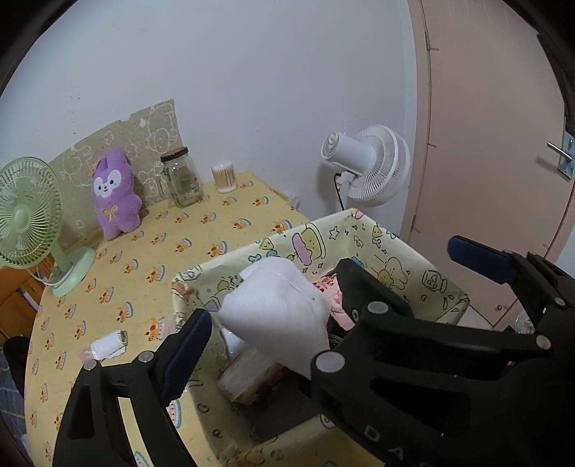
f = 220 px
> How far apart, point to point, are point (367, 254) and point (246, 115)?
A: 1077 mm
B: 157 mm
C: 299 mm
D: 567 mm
D: 567 mm
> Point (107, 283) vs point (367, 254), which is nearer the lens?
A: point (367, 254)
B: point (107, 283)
A: point (367, 254)
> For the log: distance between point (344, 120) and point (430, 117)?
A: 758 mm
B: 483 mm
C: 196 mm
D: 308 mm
B: 483 mm
